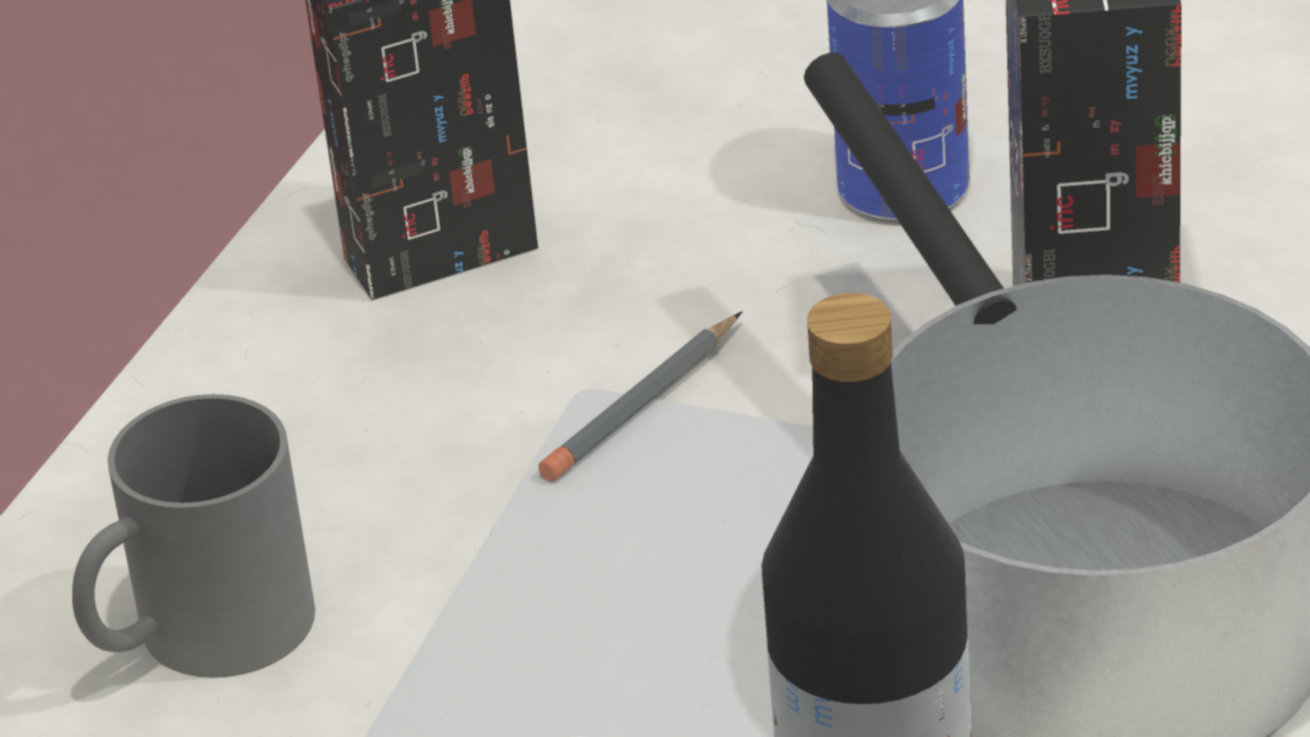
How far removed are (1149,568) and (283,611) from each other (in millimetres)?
394

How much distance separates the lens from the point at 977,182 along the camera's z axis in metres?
2.026

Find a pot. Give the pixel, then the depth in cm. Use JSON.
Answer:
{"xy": [1102, 479], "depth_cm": 182.4}

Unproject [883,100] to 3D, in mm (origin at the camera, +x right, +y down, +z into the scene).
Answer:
(110, -129, 1957)

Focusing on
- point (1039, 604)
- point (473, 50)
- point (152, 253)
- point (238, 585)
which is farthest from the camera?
point (152, 253)

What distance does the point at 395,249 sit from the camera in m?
1.973

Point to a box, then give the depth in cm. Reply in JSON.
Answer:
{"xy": [1095, 137], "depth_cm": 180.6}

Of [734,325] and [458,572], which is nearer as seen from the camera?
[458,572]

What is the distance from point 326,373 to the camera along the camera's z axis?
1.942 m

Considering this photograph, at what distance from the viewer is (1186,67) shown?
2094 mm

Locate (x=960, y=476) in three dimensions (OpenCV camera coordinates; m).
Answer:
(0.136, 0.048, 1.800)

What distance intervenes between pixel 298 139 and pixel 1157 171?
1695 mm

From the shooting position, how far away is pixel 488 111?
1.951m

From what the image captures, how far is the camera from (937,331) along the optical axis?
1.747 meters

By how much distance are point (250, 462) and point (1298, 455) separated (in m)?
0.458

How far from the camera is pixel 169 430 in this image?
1.779 m

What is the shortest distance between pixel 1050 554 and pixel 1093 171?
0.571ft

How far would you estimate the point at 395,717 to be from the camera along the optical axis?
174.1 cm

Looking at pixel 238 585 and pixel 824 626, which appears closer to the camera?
pixel 824 626
